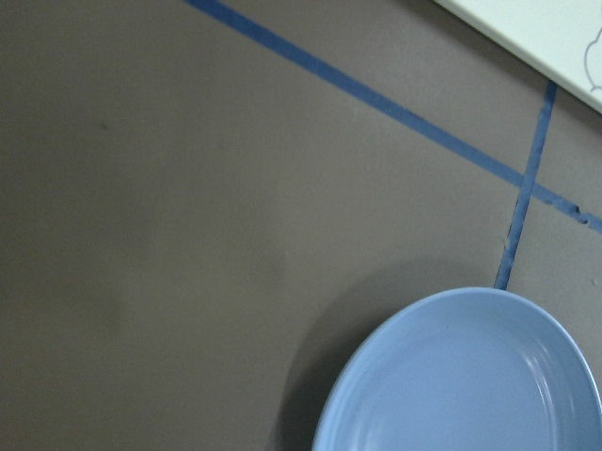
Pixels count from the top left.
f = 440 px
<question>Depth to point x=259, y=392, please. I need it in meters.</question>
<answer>0.243 m, roughly.</answer>
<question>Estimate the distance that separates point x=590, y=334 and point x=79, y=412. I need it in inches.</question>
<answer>I get 13.3 in.</answer>
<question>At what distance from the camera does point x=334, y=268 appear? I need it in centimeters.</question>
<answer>Its depth is about 26.2 cm.</answer>
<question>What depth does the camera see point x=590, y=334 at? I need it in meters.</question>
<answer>Close to 0.321 m.</answer>
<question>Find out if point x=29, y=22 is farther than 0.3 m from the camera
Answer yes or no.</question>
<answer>No.</answer>
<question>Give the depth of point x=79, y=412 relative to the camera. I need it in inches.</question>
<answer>Around 8.4 in.</answer>
